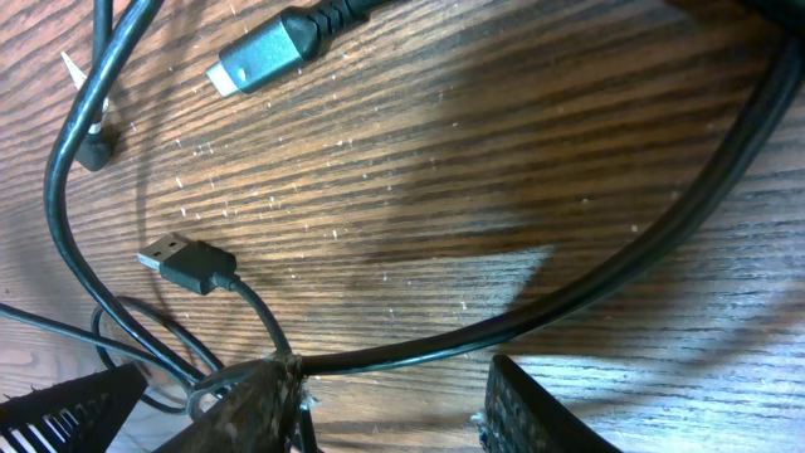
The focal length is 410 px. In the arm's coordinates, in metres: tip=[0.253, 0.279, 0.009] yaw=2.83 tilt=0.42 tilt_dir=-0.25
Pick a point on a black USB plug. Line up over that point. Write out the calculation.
Black USB plug: pixel (194, 264)
Going straight down, the gripper lands at: (419, 338)
Offset right in the image ≈ -0.076 m
Offset up in the image ≈ 0.004 m
Image right, in the arm's axes = (cos(yaw), sin(yaw)) = (cos(2.83), sin(2.83)) = (-0.952, 0.307)
Image up, in the arm's axes = (-sin(yaw), cos(yaw)) = (-0.307, -0.952)
Move = offset right × image right + offset up × image up = -0.076 × (-0.952, 0.307) + 0.004 × (-0.307, -0.952) = (0.071, -0.027) m
New position = tip + move = (0.253, 0.279) + (0.071, -0.027) = (0.324, 0.252) m
Length of the move = √(0.071² + (-0.027)²) = 0.076 m
Already lined up (within 0.02 m)? 0.076 ≥ 0.02, so no
